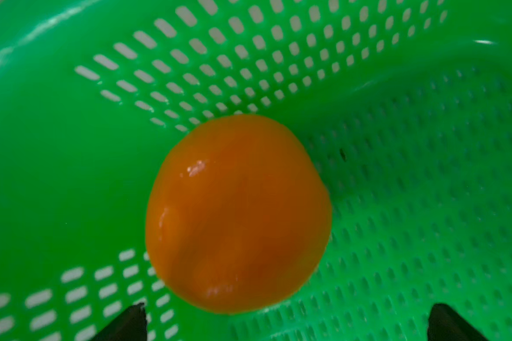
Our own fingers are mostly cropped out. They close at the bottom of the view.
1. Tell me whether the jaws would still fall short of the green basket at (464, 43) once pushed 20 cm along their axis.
No.
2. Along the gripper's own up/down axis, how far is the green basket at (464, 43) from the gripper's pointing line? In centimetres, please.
7.1 cm up.
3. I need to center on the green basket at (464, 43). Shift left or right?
Right.
